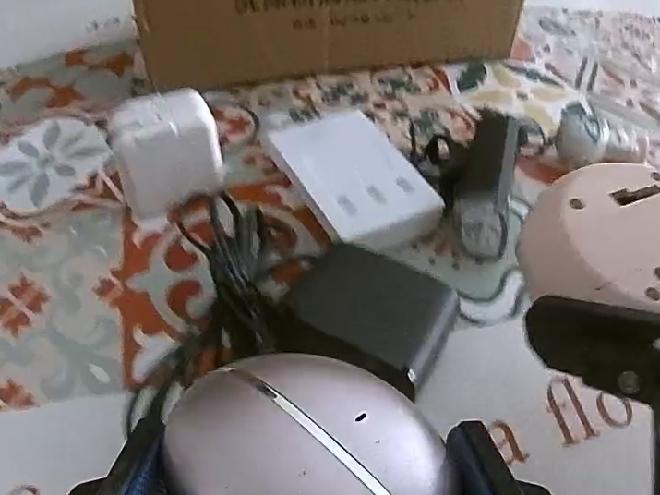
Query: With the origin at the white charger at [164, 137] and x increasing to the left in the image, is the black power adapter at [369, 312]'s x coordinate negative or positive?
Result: negative
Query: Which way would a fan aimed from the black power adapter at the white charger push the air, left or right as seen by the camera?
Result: left
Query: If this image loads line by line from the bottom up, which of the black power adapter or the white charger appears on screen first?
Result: the black power adapter
